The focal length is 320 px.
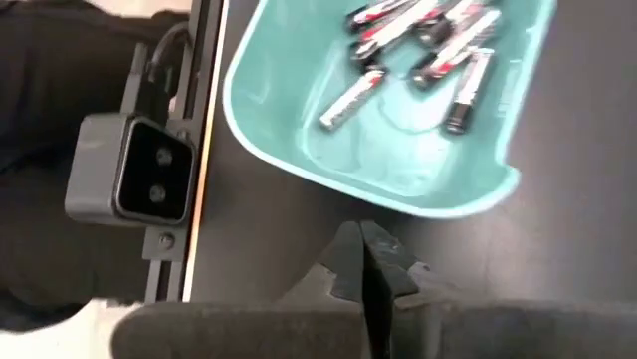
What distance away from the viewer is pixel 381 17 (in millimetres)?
174

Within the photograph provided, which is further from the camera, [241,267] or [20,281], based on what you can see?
[20,281]

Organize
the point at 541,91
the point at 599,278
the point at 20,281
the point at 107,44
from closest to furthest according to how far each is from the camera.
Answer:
1. the point at 599,278
2. the point at 541,91
3. the point at 20,281
4. the point at 107,44

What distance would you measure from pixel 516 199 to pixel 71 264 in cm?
51.0

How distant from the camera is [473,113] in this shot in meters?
0.153

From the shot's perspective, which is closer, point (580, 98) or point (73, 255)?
point (580, 98)

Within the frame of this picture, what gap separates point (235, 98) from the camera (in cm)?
12.8

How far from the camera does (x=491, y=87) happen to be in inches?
5.85

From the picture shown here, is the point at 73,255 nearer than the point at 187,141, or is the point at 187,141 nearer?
the point at 187,141

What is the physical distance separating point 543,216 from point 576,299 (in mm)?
36

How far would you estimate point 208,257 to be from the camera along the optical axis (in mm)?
171

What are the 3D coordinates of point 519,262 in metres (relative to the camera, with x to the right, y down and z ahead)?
(0.088, 0.036, 0.144)

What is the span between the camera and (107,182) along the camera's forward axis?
12.3cm

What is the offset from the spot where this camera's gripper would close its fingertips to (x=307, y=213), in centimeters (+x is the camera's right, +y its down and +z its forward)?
(-1.9, -0.2, 5.7)

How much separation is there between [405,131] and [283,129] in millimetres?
61

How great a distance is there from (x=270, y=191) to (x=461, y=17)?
133 mm

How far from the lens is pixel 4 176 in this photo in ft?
1.531

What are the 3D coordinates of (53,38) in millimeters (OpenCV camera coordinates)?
(-394, -209, 468)

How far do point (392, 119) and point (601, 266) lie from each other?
11.2 cm

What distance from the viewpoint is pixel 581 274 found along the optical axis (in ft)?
0.456

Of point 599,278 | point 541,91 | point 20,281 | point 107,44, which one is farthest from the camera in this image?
point 107,44

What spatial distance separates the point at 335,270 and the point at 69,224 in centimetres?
49.6

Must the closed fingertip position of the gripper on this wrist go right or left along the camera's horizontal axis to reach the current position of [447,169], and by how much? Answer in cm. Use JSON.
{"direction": "right", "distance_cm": 4.9}

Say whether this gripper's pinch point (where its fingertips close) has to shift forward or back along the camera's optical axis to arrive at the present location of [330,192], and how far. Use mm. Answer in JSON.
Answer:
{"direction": "forward", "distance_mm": 57}

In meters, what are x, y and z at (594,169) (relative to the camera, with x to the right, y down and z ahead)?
(0.124, -0.006, 0.147)

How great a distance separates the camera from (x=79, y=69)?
1.636 ft

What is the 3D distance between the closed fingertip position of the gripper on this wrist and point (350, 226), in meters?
0.010
